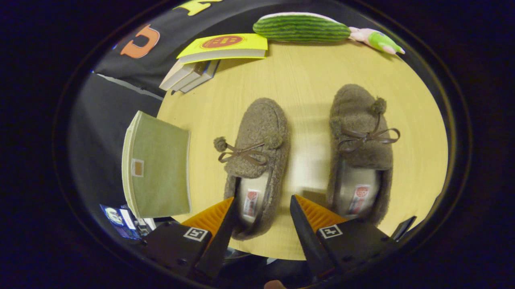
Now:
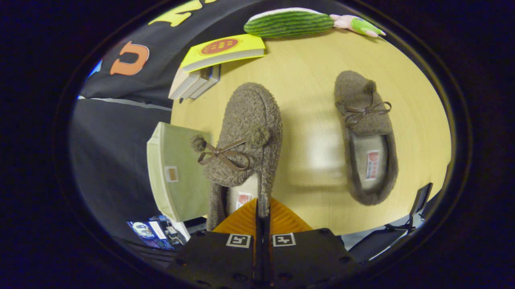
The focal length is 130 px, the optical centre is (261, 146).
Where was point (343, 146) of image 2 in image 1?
[327, 172]
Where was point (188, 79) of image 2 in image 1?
[181, 71]
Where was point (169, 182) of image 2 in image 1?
[134, 175]
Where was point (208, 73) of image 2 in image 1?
[203, 68]
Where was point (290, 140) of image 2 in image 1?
hidden
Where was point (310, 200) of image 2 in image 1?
[275, 226]
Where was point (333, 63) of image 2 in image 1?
[337, 74]
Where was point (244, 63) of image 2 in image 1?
[242, 62]
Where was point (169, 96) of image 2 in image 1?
[160, 86]
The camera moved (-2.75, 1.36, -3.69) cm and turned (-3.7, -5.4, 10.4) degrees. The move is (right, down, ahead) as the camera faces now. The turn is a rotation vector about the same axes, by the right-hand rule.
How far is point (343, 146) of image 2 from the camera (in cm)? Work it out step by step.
Same point in image 1: (327, 172)
Lens distortion: too large to triangulate
Depth: about 20.2 cm
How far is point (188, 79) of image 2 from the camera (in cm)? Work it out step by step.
Same point in image 1: (181, 71)
Lens distortion: too large to triangulate
Depth: about 32.7 cm
